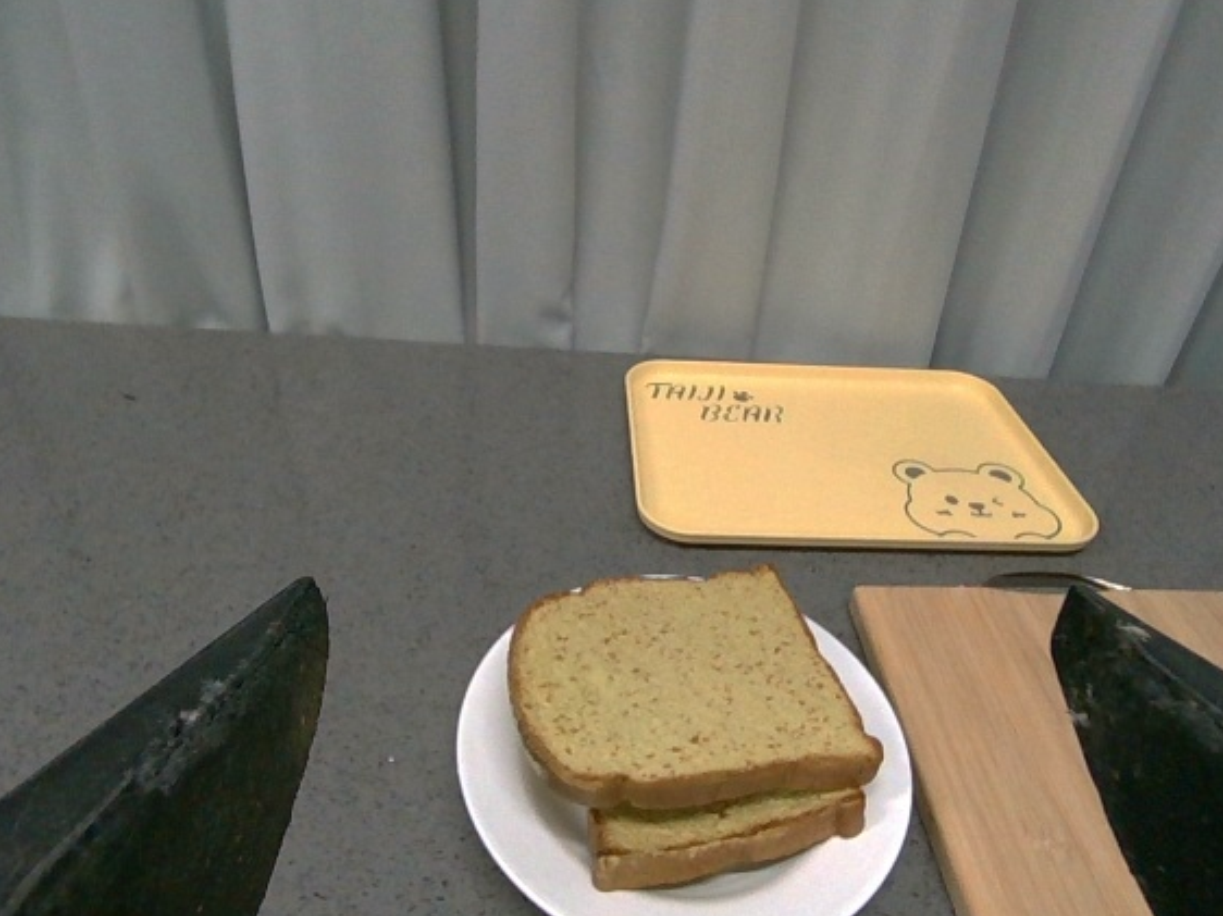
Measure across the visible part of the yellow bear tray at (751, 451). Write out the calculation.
Actual size: about 31.2 cm
Edges: (631, 449), (1056, 463)
Size in the image = sqrt((1056 - 631)^2 + (463 - 449)^2) = 425 px
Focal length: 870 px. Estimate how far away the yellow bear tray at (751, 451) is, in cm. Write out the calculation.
Depth = focal length * actual size / size in the image = 870 * 31.2 / 425 = 63.9 cm
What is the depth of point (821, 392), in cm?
72.2
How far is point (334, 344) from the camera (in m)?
0.75
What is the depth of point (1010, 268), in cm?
72.8
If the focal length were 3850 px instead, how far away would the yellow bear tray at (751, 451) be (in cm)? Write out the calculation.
Depth = focal length * actual size / size in the image = 3850 * 31.2 / 425 = 282.6 cm
